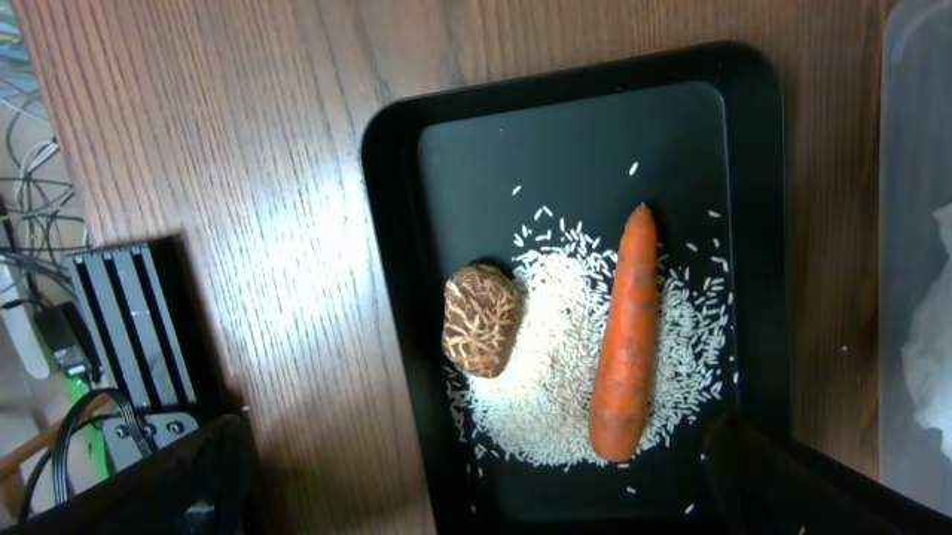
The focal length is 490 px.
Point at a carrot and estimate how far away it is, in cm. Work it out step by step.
Position in the image: (622, 378)
Endpoints: (608, 460), (653, 222)
Size in pixels = sqrt((653 - 608)**2 + (460 - 222)**2) = 242 px
True size ~ 12.9 cm
Depth = focal length * true size / size in pixels = 490 * 12.9 / 242 = 26.1 cm
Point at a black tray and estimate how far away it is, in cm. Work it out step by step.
Position in the image: (676, 112)
Endpoints: (400, 342), (782, 275)
Size in pixels = sqrt((782 - 400)**2 + (342 - 275)**2) = 388 px
True size ~ 18.9 cm
Depth = focal length * true size / size in pixels = 490 * 18.9 / 388 = 23.9 cm
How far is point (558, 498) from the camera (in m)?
0.30
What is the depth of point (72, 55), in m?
0.28
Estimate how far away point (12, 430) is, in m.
1.20
